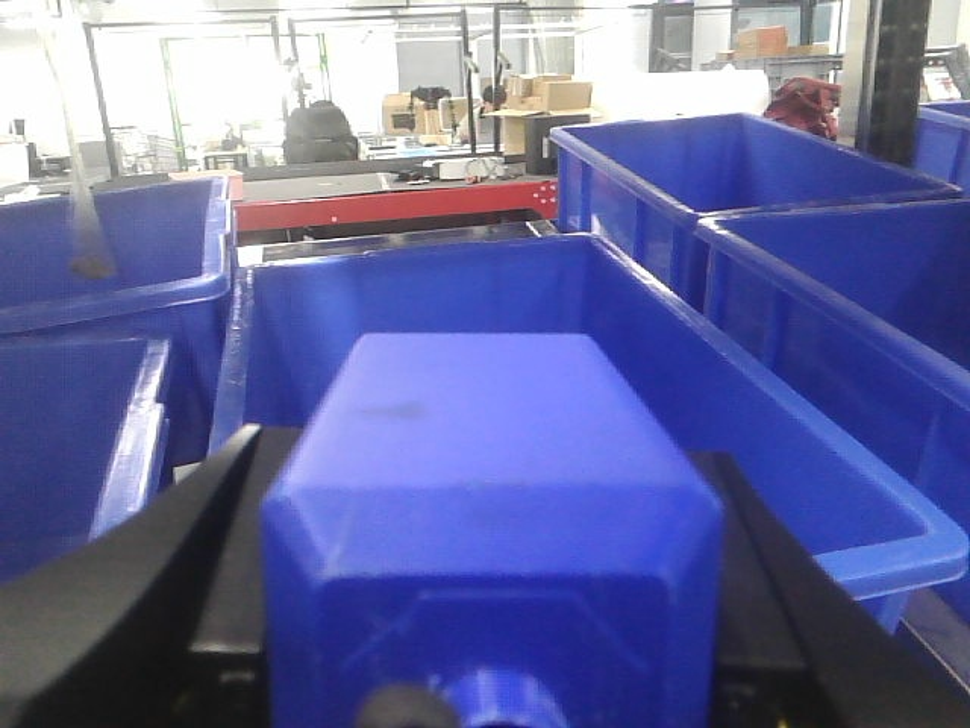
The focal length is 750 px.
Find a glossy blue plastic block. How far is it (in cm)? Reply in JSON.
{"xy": [482, 511], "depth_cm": 7.2}
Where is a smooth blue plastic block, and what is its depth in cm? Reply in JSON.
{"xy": [167, 231], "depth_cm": 94.6}
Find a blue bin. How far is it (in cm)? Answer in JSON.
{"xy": [873, 531], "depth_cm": 35.8}
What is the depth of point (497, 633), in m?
0.067
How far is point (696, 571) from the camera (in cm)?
6.9
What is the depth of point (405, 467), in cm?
7.7
